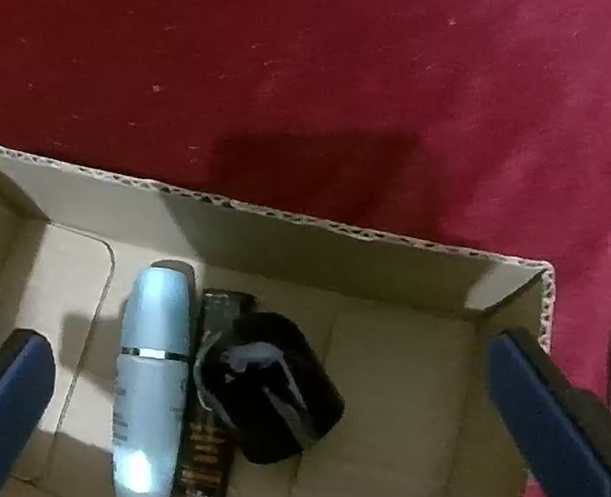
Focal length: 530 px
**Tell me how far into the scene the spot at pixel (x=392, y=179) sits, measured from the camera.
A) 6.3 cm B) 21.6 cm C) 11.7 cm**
B)

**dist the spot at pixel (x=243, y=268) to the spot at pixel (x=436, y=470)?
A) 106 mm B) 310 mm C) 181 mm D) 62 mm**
A)

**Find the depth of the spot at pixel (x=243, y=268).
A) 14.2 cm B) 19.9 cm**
B)

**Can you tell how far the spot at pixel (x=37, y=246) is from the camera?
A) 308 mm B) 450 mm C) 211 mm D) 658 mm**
C)

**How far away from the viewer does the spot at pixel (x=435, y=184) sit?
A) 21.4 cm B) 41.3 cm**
A)

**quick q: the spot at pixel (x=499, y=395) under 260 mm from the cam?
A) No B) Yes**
B)

